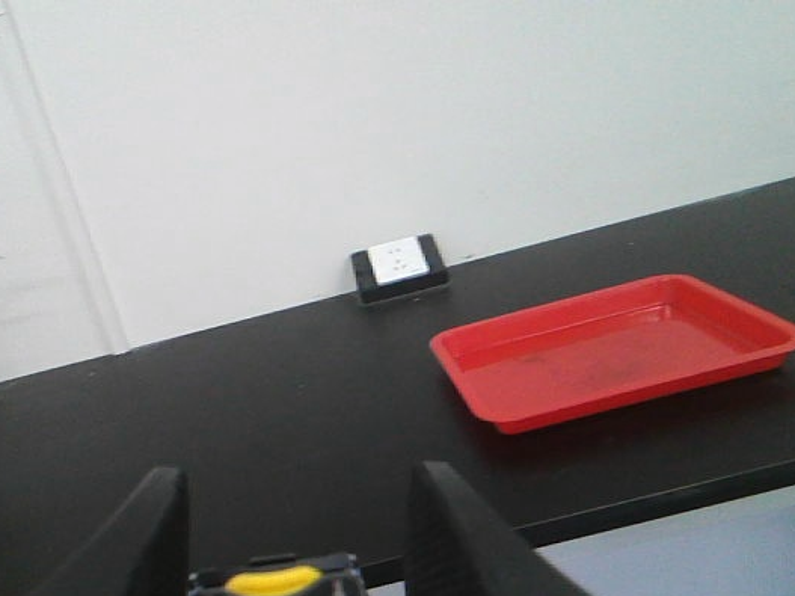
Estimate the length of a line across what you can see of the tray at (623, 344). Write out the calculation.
True span ≈ 33.4 cm
Opposite edges: (455, 388), (765, 309)
Span in the image = √((765 − 455)² + (388 − 309)²) = 320 px
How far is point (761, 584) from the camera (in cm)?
111.0
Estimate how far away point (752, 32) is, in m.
1.210
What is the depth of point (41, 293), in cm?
128.9
